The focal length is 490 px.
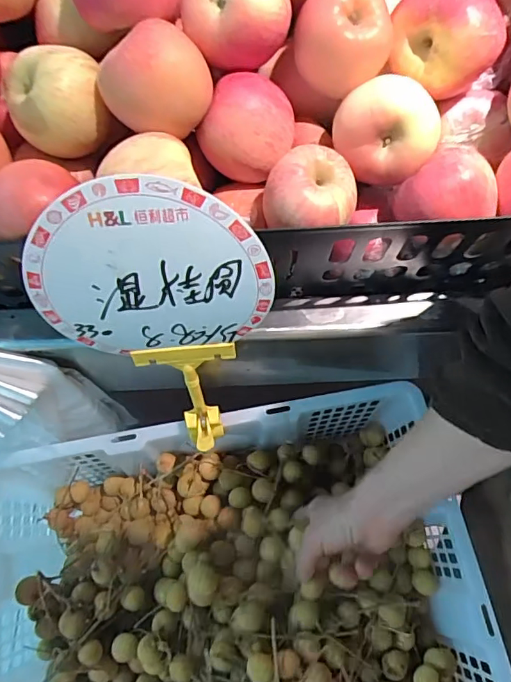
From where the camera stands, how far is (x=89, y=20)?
34.4 centimetres

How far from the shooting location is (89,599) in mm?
515

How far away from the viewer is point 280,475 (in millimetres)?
571

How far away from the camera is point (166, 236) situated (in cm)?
31.0

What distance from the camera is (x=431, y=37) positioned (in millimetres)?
346

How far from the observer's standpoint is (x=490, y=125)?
0.380 metres

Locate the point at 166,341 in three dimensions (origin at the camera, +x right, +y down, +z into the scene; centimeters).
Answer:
(-7.1, 0.1, 39.1)

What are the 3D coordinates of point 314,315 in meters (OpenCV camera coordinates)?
(0.051, -0.022, 0.422)

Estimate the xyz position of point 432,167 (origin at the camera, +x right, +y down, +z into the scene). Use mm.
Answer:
(122, -120, 337)

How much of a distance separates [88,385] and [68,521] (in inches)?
9.96

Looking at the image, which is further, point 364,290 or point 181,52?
point 364,290

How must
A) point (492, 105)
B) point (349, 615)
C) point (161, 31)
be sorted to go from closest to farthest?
point (161, 31) < point (492, 105) < point (349, 615)

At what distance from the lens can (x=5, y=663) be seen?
48.8 cm

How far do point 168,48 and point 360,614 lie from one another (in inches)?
20.32

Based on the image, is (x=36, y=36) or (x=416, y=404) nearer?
(x=36, y=36)

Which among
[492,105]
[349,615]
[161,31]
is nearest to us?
[161,31]

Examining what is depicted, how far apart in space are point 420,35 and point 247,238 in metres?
0.198

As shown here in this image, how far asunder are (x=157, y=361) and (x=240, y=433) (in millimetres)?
185

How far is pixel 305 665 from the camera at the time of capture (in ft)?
1.491

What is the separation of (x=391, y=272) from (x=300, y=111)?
15.1cm

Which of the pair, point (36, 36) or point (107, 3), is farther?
point (36, 36)

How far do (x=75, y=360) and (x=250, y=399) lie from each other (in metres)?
0.184

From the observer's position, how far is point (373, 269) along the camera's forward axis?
39.7 centimetres
